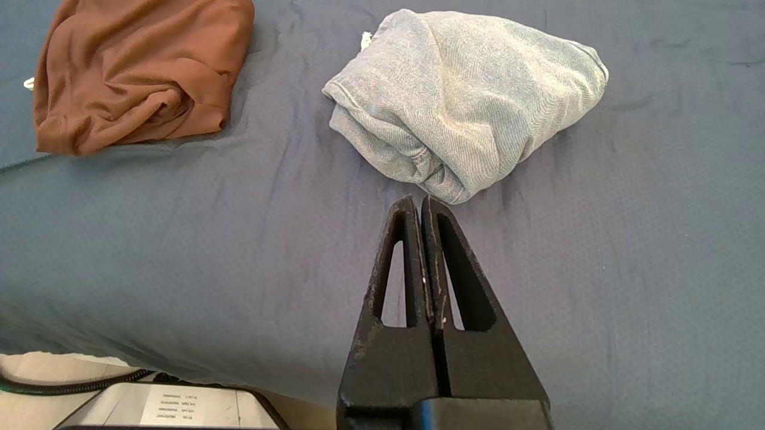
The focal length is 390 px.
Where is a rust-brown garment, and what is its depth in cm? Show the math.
Pixel: (137, 72)
Edge pixels: (34, 77), (236, 77)
Size in pixels = 236 - 34 = 202 px
Real size: about 21.7 cm
Distance from the camera = focal length * real size / size in pixels = 390 * 21.7 / 202 = 41.9 cm
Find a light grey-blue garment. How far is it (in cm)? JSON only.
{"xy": [467, 95], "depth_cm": 33.3}
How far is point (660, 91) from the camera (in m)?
0.43
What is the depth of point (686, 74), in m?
0.44
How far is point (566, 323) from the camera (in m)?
0.33
